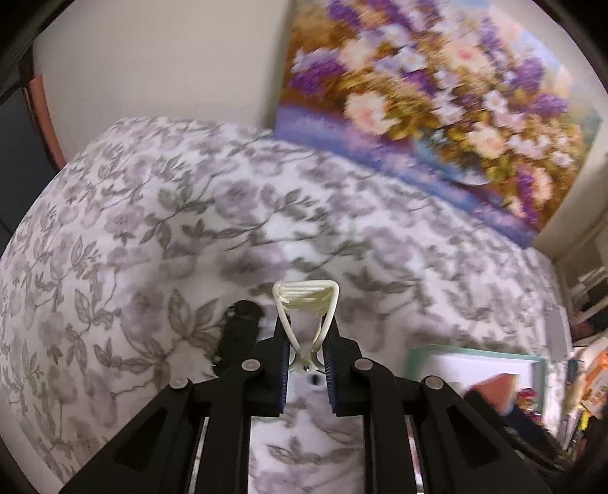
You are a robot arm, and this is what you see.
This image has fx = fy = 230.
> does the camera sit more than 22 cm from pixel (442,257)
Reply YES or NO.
YES.
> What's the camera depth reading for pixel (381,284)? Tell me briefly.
25.5 cm from the camera.
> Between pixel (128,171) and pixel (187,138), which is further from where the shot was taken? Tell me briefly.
Pixel (187,138) sits farther back.
